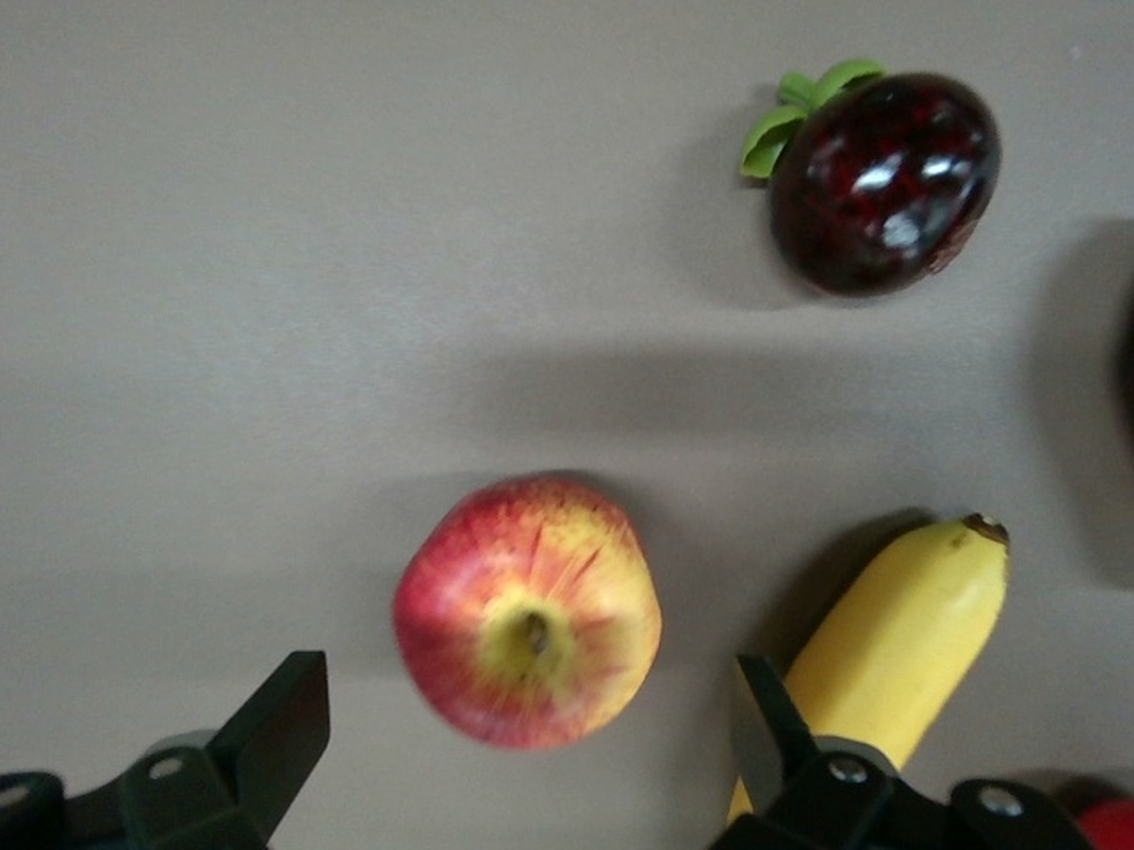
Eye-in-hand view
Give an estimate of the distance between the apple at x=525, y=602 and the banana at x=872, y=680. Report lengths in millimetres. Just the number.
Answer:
110
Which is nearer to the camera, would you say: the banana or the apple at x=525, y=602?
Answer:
apple
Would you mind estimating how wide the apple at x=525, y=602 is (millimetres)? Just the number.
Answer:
70
